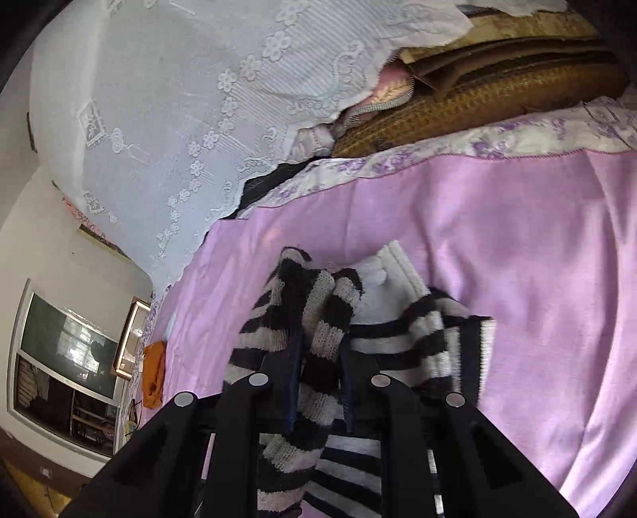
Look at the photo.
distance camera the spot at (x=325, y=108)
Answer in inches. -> Roughly 12 in.
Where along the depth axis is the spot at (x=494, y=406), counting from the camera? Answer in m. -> I'd say 0.11 m.
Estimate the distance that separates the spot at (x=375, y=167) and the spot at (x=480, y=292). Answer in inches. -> Looks like 8 in.
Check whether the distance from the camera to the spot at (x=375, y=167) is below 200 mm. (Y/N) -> N.
